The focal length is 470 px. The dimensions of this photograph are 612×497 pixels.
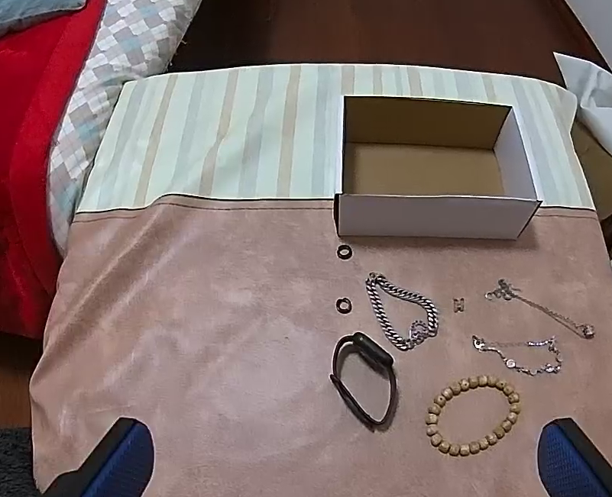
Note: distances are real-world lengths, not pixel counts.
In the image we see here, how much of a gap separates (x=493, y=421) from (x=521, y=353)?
2.66 inches

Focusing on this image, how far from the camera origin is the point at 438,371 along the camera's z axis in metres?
0.377

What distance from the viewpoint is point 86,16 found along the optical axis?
23.65 inches

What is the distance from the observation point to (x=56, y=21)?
0.594 meters

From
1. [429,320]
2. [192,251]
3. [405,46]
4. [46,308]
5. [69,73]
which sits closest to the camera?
[429,320]

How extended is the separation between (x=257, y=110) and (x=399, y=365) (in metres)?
0.322

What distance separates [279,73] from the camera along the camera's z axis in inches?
22.01

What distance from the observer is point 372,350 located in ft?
1.240

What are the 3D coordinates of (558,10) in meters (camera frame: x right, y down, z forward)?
(0.853, -0.853, 1.308)

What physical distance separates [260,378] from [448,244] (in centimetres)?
21.5

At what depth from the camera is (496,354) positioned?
1.245 feet

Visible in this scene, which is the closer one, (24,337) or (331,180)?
(331,180)

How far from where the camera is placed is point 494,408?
1.169ft

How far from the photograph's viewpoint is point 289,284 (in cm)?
42.3

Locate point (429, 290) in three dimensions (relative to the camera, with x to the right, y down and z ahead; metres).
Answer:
(0.112, 0.037, 0.413)

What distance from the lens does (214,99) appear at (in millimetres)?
543

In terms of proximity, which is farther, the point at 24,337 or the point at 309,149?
the point at 24,337

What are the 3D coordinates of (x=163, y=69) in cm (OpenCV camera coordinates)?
(-21.7, -27.2, 65.2)

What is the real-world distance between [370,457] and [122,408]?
0.218 meters

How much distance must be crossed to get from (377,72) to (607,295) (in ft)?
1.221

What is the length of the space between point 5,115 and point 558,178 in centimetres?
66.3

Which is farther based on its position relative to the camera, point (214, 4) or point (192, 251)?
point (214, 4)

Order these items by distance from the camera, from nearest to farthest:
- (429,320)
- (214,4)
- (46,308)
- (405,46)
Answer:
(429,320) → (46,308) → (405,46) → (214,4)
